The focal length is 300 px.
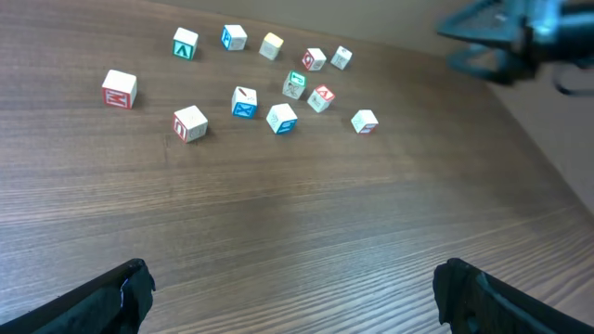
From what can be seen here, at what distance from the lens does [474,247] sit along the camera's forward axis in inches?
19.61

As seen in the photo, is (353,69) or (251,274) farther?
(353,69)

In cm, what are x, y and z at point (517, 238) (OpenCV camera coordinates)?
(41.4, 13.4, 56.0)

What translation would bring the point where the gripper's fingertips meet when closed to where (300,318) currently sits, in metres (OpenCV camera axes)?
(0.004, 0.129, 0.228)

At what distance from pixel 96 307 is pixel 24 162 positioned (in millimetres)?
319

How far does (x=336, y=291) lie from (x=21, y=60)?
46.1 centimetres

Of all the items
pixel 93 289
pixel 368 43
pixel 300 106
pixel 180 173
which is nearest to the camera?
pixel 93 289

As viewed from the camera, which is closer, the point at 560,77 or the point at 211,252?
the point at 211,252

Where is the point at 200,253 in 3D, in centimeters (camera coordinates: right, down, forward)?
(-10.2, 9.1, 31.8)

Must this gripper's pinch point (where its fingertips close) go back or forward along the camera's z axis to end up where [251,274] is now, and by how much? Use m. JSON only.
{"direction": "forward", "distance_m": 0.233}

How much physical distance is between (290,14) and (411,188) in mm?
418

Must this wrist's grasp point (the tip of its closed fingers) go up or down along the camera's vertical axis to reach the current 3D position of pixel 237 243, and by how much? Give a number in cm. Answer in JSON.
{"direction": "down", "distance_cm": 5.2}

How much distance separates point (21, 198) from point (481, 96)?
0.996 meters

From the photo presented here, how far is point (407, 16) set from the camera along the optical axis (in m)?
0.712

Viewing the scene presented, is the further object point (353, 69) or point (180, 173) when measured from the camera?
point (353, 69)

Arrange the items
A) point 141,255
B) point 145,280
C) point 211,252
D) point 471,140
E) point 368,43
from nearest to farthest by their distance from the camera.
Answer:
point 145,280
point 141,255
point 211,252
point 471,140
point 368,43

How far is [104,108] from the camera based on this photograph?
0.362m

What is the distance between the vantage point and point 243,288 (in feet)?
1.041

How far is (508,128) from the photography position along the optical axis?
0.812 metres

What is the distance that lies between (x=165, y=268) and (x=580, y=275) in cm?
74.7

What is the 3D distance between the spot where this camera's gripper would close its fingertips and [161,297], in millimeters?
244

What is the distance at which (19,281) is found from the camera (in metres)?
0.248

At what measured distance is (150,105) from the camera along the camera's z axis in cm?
39.1

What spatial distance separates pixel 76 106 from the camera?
349 millimetres

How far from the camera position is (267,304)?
1.045 feet

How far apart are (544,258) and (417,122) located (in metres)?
0.349

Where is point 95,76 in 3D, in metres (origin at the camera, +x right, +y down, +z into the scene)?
(-0.258, -0.116, 0.379)
